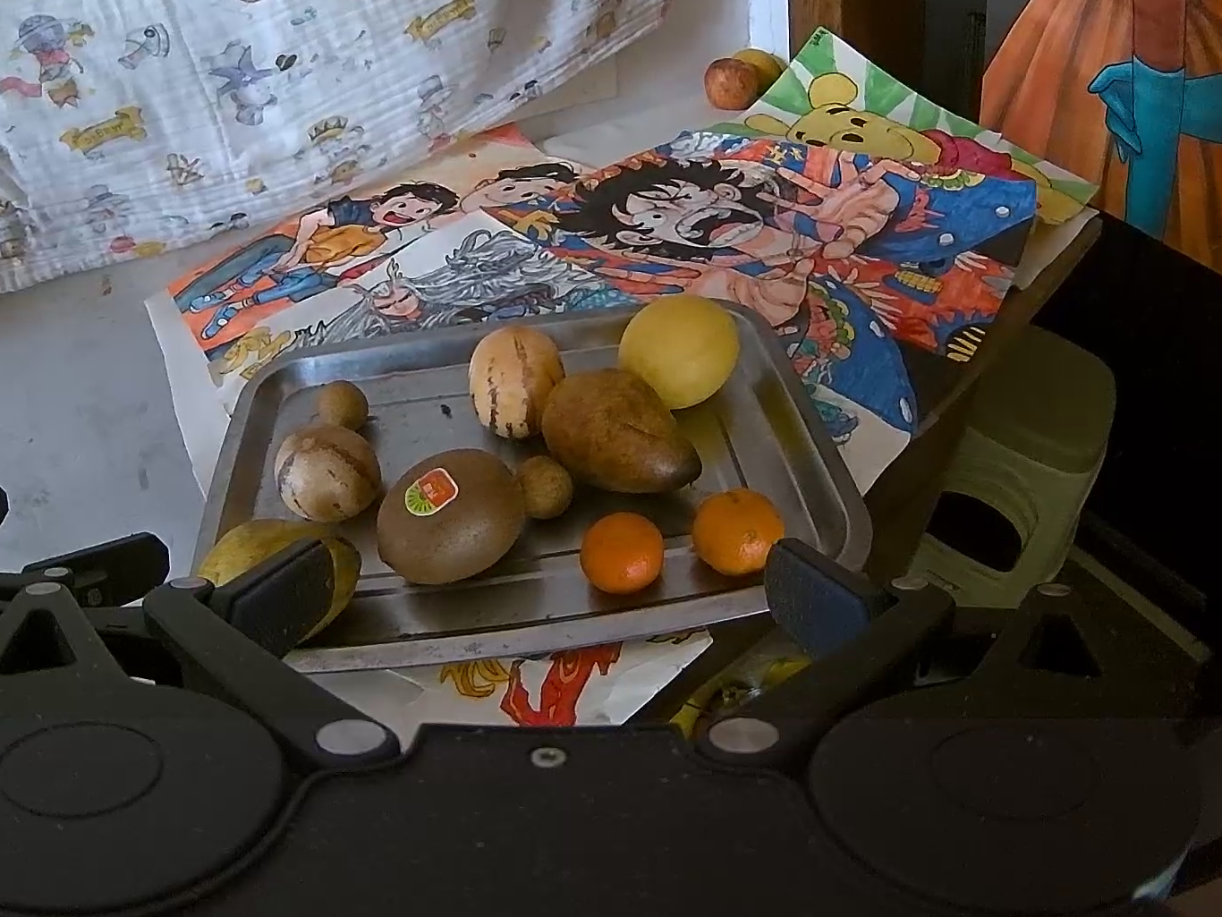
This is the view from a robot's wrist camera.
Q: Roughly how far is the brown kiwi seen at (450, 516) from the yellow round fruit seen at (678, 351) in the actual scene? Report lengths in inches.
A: 5.3 in
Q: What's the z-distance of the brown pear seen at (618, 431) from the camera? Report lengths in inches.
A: Estimated at 11.1 in.
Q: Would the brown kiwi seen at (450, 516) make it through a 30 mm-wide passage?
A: No
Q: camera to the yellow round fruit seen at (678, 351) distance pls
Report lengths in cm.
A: About 31.3 cm from the camera.
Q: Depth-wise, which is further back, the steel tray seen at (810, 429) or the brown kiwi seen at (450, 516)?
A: The steel tray, it's more distant.
